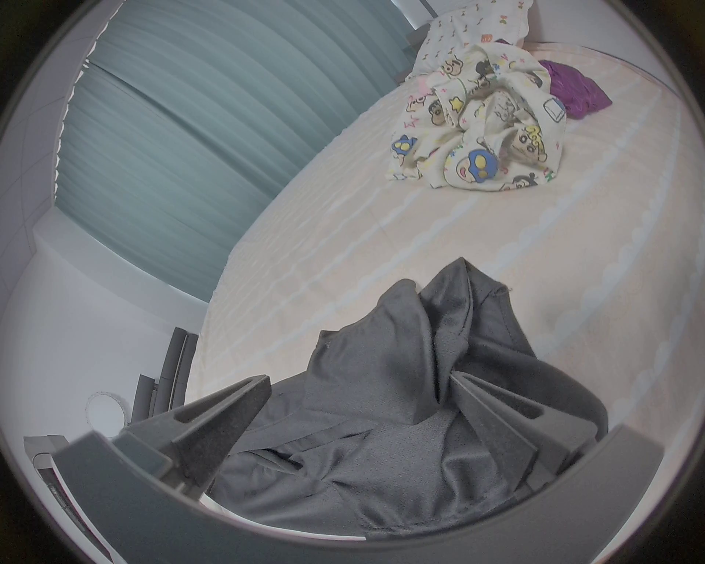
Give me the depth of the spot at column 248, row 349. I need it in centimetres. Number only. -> 36.8
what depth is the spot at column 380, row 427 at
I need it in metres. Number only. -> 0.128
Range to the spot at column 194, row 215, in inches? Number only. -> 51.4
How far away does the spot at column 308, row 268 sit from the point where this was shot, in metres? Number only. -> 0.341
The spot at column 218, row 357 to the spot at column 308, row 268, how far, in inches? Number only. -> 17.4
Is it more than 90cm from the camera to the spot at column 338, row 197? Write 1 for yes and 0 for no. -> 0
